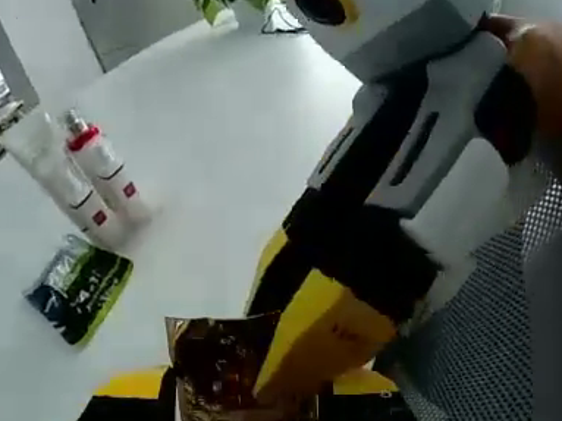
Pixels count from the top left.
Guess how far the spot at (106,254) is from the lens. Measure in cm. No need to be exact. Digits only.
32

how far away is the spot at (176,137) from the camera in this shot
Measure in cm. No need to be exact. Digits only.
48

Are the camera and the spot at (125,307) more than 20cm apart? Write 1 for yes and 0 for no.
1

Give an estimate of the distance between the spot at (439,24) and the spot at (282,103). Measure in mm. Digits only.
443

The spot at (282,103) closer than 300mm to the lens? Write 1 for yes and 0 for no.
0

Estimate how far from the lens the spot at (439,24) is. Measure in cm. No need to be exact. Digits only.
7

